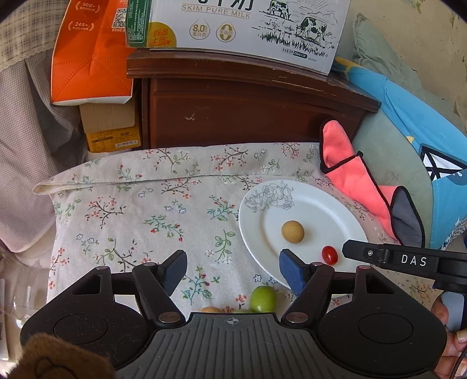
### From where the camera is, is the green fruit at <263, 298> the more distant one compared to the round brown fruit at <293, 230>?
no

### please estimate depth for the orange box at <88, 58>
[centimetres]
25.5 cm

### Depth reading at the milk carton box at <248, 23>? [centimetres]
25.6 cm

### Tell me the distance from the viewpoint to the dark wooden cabinet at <248, 110>. [centimetres]
32.9 cm

